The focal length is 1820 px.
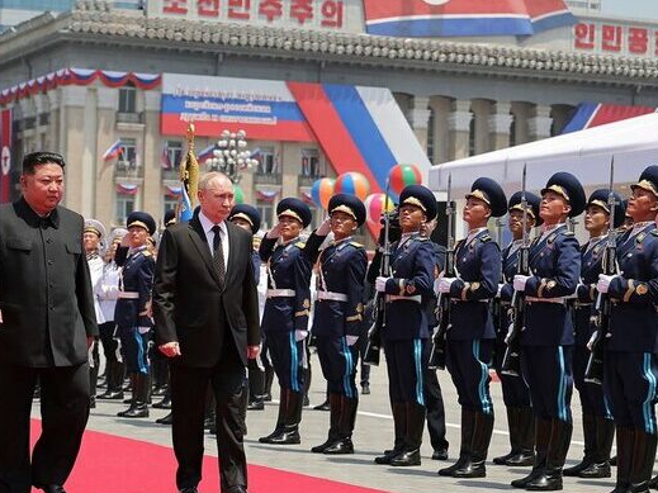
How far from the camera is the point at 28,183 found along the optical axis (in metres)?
10.1

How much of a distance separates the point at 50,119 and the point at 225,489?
56392 mm

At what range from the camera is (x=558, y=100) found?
2833 inches

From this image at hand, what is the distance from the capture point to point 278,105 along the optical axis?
66006mm

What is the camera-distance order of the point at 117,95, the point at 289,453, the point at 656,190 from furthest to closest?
the point at 117,95 > the point at 289,453 > the point at 656,190

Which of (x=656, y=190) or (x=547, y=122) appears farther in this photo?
(x=547, y=122)

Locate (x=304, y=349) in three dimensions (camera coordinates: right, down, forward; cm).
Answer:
(-21, 89, 1573)

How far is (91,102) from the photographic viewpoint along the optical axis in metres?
64.5

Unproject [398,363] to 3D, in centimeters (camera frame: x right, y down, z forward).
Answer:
(51, 85, 1330)

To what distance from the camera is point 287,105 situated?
66.1 meters

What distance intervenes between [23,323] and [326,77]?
5726 cm

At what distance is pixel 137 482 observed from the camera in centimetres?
1141

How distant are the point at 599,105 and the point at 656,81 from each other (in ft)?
7.98

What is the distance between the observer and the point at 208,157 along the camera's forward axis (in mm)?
62440

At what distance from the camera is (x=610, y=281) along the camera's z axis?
37.0ft

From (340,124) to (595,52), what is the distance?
11.4 meters

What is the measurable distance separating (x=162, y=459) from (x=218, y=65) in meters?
52.3

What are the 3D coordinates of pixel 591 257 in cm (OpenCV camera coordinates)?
(180, 8, 1247)

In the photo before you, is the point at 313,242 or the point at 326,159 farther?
the point at 326,159

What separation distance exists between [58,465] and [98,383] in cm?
1299

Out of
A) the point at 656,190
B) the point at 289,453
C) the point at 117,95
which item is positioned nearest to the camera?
the point at 656,190

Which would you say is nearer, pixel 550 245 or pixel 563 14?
pixel 550 245

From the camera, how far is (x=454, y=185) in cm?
2695
